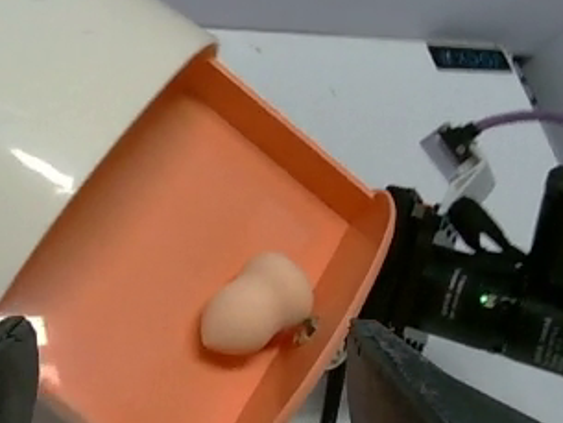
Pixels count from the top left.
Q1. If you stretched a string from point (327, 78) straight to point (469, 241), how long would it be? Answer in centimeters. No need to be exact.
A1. 30

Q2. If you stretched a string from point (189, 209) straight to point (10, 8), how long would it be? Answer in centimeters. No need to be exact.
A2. 13

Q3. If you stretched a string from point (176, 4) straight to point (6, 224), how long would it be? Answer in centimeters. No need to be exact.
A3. 42

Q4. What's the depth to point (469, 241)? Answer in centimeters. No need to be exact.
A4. 46

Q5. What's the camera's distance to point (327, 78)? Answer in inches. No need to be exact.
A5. 28

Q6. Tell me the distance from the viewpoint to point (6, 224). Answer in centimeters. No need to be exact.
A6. 25

